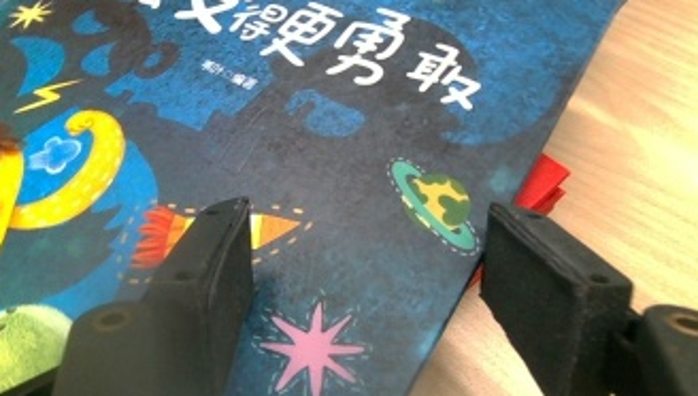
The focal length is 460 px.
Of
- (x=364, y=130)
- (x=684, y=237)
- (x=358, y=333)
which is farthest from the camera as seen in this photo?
(x=684, y=237)

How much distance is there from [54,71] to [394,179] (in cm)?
12.6

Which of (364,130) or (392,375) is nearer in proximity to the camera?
(392,375)

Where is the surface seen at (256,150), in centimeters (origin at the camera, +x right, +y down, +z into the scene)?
(-2.3, -1.2, 11.5)

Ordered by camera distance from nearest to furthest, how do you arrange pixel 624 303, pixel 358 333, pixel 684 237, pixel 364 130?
pixel 624 303, pixel 358 333, pixel 364 130, pixel 684 237

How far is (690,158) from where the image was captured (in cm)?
16.6

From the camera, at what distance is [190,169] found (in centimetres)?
11.3

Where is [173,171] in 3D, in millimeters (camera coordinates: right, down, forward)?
(-44, -7, 113)

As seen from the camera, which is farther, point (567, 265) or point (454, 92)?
point (454, 92)

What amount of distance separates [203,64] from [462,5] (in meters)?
0.089

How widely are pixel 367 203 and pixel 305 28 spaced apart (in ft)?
0.251

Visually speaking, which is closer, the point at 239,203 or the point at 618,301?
the point at 618,301

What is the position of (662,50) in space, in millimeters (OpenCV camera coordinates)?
(126, -60, 192)

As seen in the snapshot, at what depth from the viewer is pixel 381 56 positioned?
14.1cm

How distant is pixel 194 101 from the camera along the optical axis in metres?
0.131

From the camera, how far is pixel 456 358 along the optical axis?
13.8 cm

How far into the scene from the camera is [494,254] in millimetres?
90

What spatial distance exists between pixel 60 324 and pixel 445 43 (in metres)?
0.127

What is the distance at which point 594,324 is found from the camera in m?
0.067

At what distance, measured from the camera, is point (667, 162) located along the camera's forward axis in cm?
16.6

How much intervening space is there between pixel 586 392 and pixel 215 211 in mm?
68

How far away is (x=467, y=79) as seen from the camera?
133 millimetres

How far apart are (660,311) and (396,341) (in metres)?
0.042
